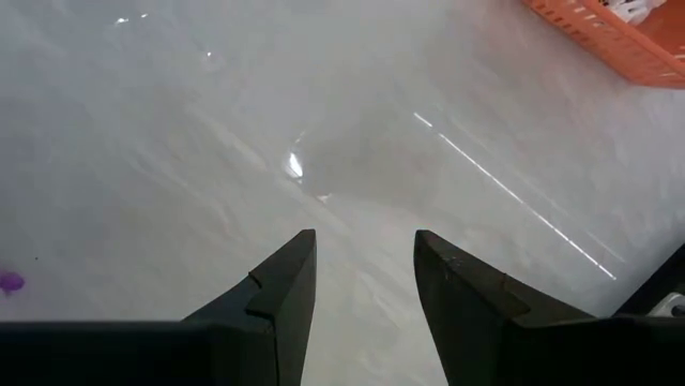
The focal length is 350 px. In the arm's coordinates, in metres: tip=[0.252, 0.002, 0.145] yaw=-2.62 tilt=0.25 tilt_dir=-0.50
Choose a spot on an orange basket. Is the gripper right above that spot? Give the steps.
Orange basket: at (640, 48)
Where the gripper would land: (383, 186)
Error right in the picture ≈ 0.139 m
Error up in the picture ≈ 0.083 m
Picture right, in the arm's axes = (cos(yaw), sin(yaw)) = (cos(-2.62), sin(-2.62)) = (-0.867, -0.498)
Picture up, in the arm's axes = (-sin(yaw), cos(yaw)) = (0.498, -0.867)
Move = error right × picture right + error up × picture up = 0.139 × (-0.867, -0.498) + 0.083 × (0.498, -0.867) = (-0.079, -0.141) m
New position = tip + move = (0.252, 0.002) + (-0.079, -0.141) = (0.173, -0.139) m
Distance to move = √((-0.079)² + (-0.141)²) = 0.162 m
Lined up (within 0.02 m)? 0.162 ≥ 0.02, so no
